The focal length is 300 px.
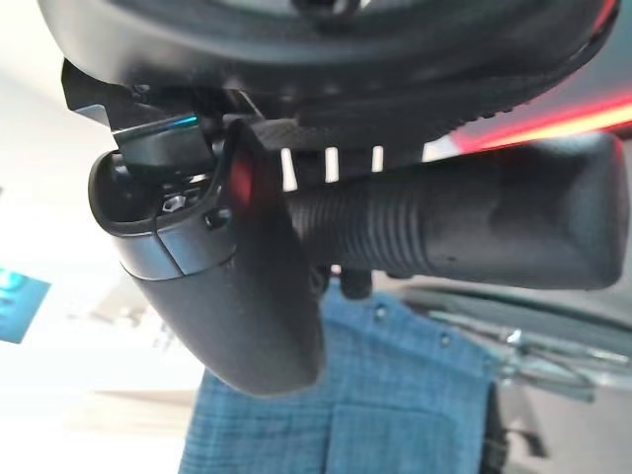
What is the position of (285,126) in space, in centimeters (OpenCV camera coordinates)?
(-0.8, -3.2, 8.1)

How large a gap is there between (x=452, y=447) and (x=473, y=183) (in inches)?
11.66

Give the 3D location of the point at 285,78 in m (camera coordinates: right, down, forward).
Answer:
(-0.005, -0.026, 0.047)

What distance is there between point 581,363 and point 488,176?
1.620 ft

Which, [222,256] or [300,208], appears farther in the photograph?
[300,208]

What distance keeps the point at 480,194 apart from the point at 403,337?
19.9cm

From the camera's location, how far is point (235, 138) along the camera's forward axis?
0.060 meters

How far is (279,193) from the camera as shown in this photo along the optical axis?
0.076 meters

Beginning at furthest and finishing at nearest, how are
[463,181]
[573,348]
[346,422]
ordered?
[573,348]
[346,422]
[463,181]

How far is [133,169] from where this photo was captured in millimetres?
57

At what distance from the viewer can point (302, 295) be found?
0.261 feet

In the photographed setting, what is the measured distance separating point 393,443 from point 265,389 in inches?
7.06

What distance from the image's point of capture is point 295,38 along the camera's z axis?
4.1 centimetres

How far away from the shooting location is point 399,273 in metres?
0.078

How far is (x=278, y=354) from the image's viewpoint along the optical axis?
0.259 ft

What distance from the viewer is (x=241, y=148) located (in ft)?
0.202

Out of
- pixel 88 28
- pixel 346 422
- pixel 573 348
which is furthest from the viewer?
pixel 573 348

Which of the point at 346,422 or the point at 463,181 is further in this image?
the point at 346,422

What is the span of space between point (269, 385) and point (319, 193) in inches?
2.24

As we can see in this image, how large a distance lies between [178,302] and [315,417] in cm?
14.7

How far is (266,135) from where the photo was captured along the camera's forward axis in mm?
84

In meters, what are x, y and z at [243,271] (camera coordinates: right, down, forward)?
(-0.015, 0.005, 0.062)

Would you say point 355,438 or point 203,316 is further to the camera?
point 355,438
